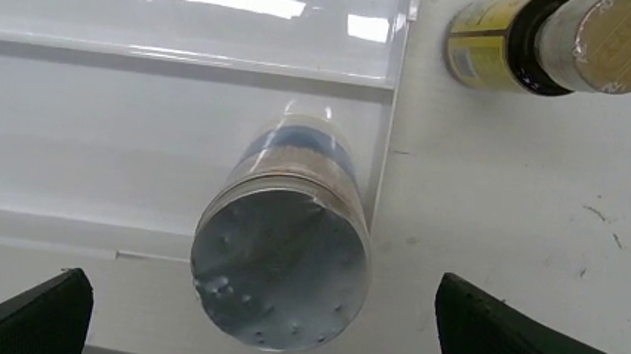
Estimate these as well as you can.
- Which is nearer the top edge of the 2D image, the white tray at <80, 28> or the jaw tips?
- The white tray at <80, 28> is closer to the top edge than the jaw tips.
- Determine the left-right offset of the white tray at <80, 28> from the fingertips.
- I'd say 0.105 metres left.
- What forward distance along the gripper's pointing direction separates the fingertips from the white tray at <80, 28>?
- Roughly 0.192 metres ahead of the tips.
